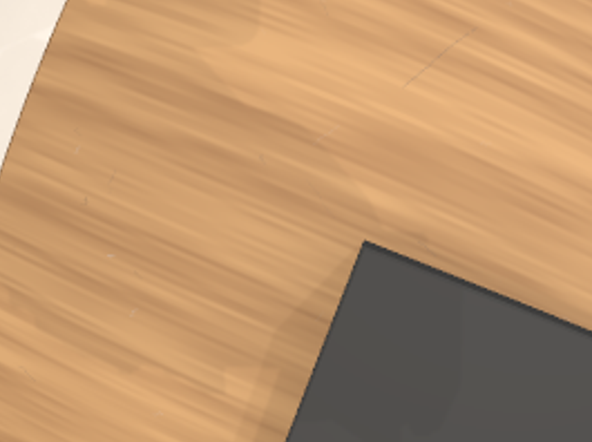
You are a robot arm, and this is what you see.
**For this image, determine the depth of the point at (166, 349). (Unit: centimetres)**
19.8 centimetres

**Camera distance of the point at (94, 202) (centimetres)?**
19.9 centimetres

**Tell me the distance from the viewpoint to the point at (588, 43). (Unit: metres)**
0.180 metres

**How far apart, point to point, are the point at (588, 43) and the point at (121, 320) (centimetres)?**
16.3 centimetres

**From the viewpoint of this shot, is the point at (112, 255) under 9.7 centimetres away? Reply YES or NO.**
NO

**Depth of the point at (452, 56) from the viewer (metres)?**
0.185 metres

